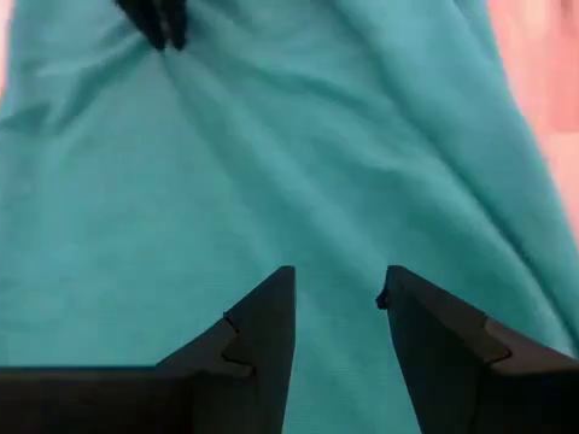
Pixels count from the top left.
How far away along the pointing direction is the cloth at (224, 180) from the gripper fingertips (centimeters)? 11.5 centimetres
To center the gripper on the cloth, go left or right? left
